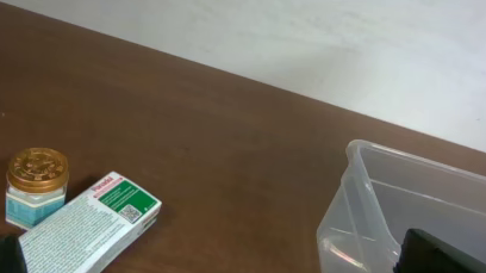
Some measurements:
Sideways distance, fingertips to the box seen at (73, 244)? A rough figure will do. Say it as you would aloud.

nine centimetres to the left

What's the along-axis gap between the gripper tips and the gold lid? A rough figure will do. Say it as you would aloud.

fifteen centimetres

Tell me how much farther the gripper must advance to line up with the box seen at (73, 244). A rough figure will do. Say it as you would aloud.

twelve centimetres

